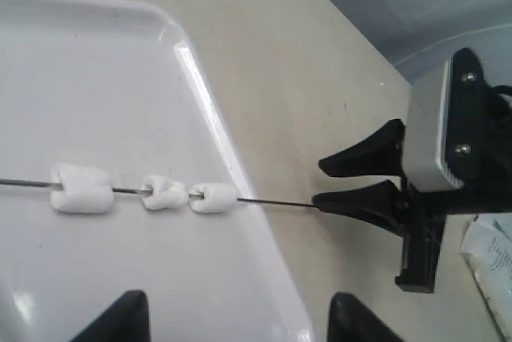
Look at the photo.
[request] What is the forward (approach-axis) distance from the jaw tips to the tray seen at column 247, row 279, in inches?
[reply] 6.1 in
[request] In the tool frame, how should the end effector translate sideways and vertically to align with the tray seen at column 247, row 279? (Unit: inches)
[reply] 0.2 in right and 3.0 in down
